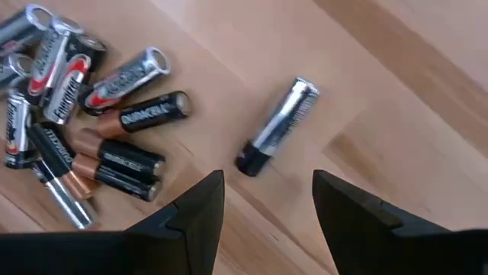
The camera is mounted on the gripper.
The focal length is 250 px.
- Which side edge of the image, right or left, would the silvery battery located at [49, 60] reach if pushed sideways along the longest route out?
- right
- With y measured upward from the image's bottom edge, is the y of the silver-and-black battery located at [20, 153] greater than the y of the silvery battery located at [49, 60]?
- no
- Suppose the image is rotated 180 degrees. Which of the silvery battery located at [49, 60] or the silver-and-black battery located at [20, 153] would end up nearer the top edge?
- the silver-and-black battery
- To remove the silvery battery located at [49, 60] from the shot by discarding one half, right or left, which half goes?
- left
